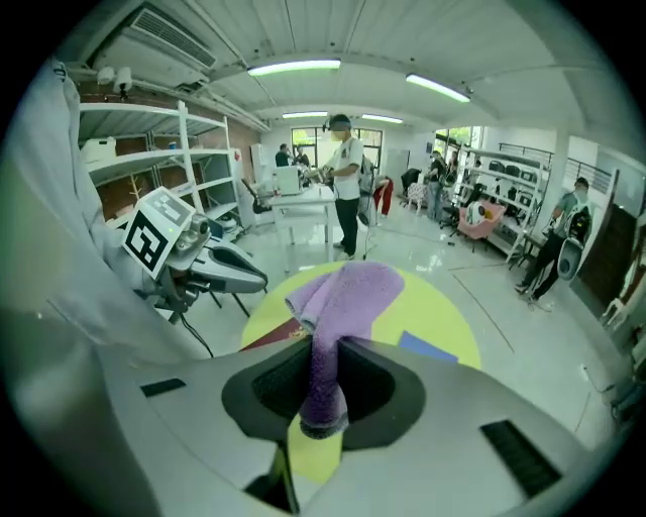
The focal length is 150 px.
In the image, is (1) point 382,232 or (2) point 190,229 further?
(1) point 382,232

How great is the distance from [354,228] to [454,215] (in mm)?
2774

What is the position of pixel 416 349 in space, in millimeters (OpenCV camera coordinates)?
(210, 210, 294)

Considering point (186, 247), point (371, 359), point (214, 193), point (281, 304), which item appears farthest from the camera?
point (214, 193)

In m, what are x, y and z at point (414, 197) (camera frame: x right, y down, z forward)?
(2.445, -1.748, 3.718)

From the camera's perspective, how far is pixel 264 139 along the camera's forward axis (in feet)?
13.90

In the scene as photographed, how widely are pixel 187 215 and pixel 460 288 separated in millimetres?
2304

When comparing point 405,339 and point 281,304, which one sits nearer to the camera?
point 405,339

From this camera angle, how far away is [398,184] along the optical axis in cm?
480.0

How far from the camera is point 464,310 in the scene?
1234 mm

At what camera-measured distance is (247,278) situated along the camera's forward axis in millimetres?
191

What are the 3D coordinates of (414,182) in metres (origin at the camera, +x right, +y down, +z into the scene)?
(2.584, -2.294, 3.827)

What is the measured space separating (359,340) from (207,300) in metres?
1.76

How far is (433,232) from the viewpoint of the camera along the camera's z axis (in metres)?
2.76

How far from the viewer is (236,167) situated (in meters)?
2.31

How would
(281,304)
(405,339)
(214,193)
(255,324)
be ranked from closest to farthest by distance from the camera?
1. (405,339)
2. (255,324)
3. (281,304)
4. (214,193)

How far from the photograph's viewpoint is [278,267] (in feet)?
5.99

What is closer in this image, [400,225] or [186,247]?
[186,247]

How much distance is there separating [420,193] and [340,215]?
3.20 m

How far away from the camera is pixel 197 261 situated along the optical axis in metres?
0.16

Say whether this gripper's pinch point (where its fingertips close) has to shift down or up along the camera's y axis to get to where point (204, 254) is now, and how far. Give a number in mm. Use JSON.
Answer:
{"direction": "up", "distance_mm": 60}

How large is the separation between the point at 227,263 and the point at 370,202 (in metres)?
1.70

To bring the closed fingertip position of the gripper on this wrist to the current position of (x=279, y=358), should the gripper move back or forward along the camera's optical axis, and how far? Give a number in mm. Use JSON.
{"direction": "back", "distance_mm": 37}

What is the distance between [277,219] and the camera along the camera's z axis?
1415 mm

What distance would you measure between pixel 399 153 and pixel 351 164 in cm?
462.9

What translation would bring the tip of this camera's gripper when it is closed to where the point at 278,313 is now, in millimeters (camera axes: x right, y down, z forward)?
(-127, 95, 289)

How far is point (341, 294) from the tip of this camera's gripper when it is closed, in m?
0.03
